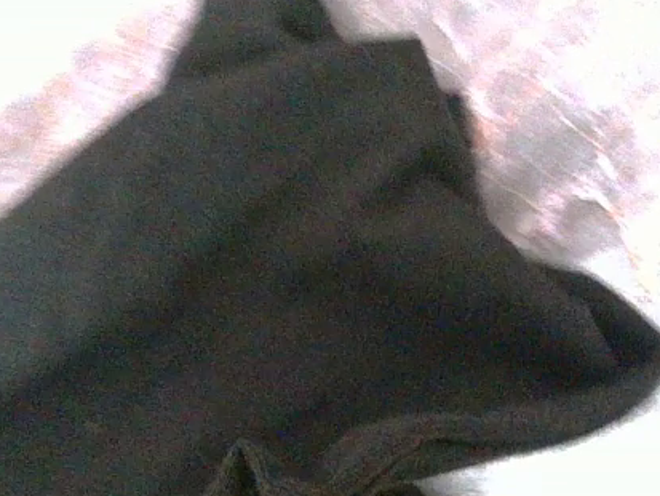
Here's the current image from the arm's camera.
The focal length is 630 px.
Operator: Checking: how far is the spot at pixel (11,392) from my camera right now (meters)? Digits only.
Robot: 0.177
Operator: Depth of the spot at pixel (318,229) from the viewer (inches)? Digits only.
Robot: 6.0
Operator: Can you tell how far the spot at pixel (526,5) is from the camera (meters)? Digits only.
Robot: 0.142
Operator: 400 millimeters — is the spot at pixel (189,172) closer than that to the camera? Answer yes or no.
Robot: yes
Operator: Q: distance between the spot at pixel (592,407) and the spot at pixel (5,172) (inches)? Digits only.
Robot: 7.2
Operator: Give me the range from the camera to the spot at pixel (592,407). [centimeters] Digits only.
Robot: 13.4
